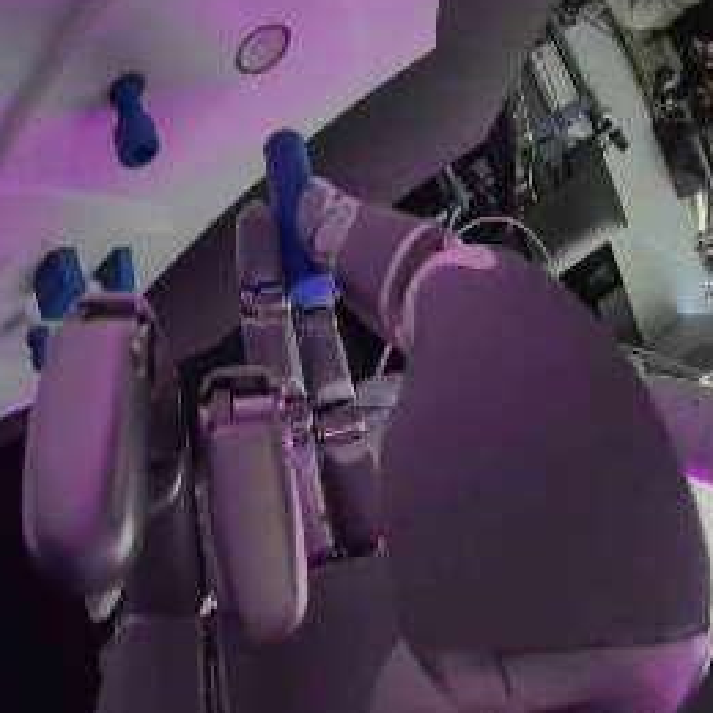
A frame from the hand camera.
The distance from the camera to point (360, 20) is 14.0 centimeters.
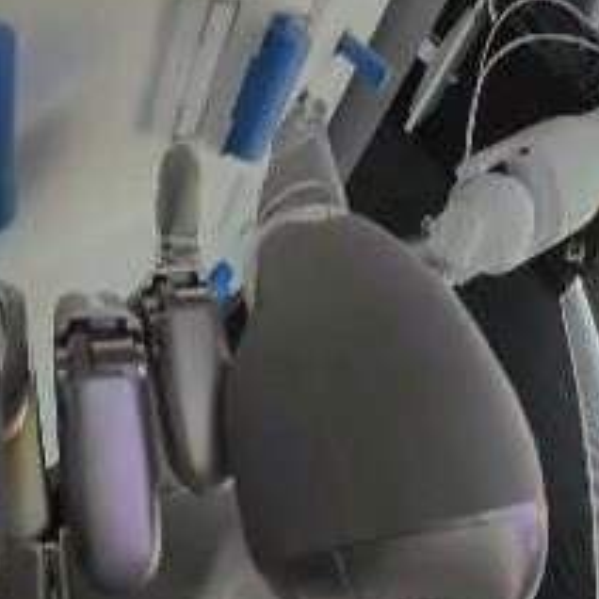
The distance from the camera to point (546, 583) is 90.3 centimeters.
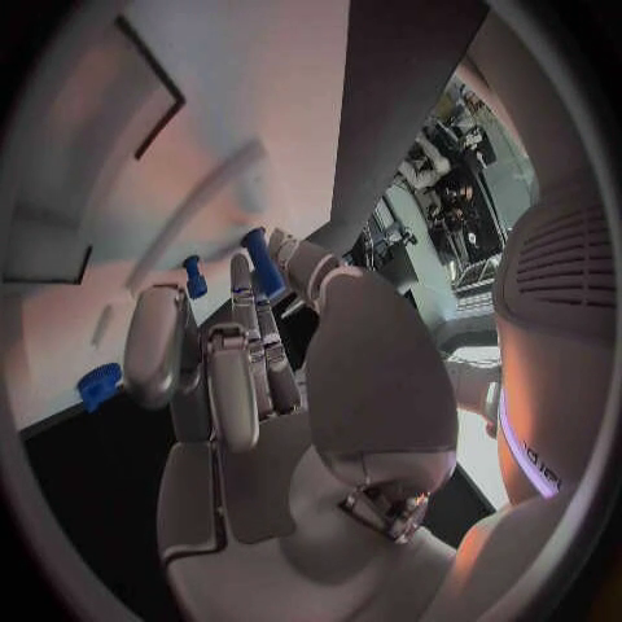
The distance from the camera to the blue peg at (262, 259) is 12.2 centimeters.
